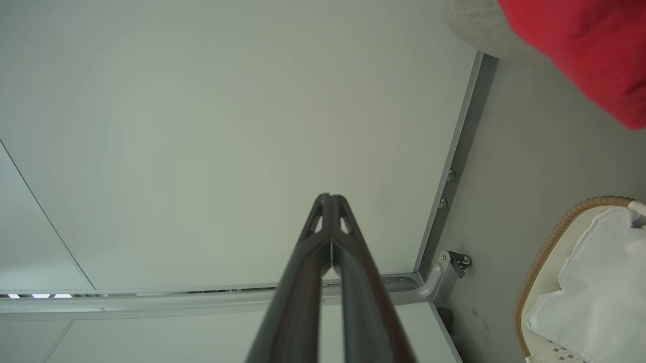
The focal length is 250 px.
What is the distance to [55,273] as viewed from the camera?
73.5cm

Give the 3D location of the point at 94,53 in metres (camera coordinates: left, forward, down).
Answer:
(0.478, 0.491, -0.269)

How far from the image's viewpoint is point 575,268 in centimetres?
33.4

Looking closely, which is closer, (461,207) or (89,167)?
(89,167)

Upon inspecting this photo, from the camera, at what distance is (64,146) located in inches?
22.54

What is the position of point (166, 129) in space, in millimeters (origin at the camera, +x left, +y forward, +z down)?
(374, 583, -125)

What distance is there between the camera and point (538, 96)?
19.30 inches

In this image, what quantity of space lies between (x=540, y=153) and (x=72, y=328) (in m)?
1.28

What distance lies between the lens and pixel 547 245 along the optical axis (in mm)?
336

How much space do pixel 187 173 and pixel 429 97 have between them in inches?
25.55

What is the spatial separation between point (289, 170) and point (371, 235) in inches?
14.00

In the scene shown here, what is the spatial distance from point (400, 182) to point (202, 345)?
72.1 cm

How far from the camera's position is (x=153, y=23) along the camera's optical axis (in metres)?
0.48

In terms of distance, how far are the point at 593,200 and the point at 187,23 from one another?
2.365 ft

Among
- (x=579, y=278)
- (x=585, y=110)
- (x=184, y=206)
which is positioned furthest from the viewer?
(x=184, y=206)

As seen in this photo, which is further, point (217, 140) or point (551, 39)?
point (217, 140)

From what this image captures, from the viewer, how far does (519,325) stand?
381 mm

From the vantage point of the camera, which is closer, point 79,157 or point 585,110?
point 585,110

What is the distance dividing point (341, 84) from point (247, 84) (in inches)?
8.61

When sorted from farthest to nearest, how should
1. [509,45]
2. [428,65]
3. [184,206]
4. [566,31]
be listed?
[184,206] > [428,65] > [509,45] > [566,31]

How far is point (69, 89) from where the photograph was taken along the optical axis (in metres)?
0.52

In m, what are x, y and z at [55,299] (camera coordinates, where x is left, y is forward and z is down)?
(0.825, 0.712, 0.366)

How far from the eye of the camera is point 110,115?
0.55 metres
